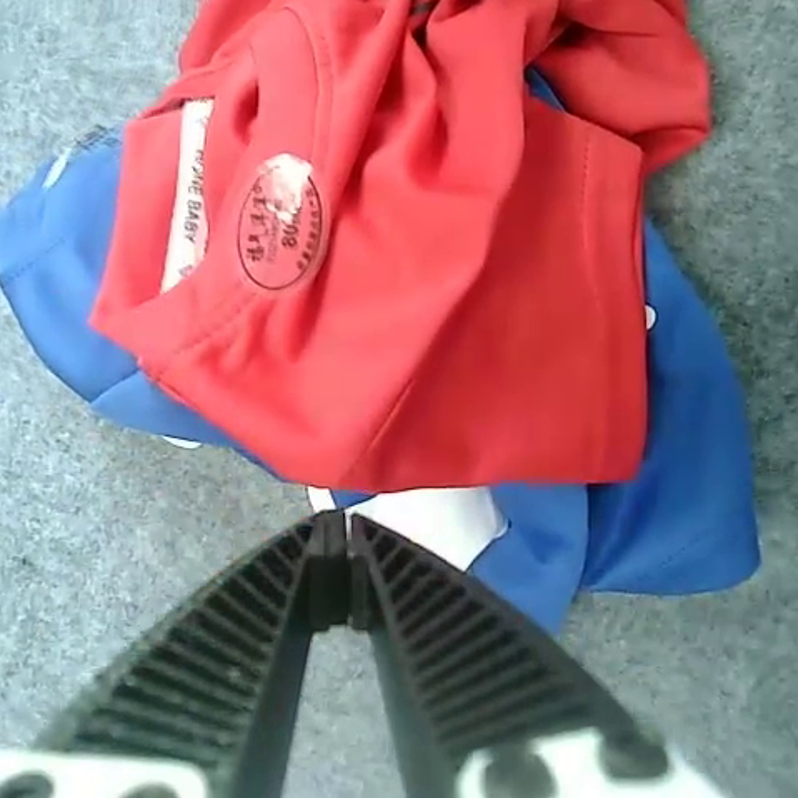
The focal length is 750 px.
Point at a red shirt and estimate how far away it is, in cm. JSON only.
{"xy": [410, 309], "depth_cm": 18.2}
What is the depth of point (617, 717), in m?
0.08
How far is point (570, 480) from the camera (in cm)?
21.8
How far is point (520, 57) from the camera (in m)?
0.20
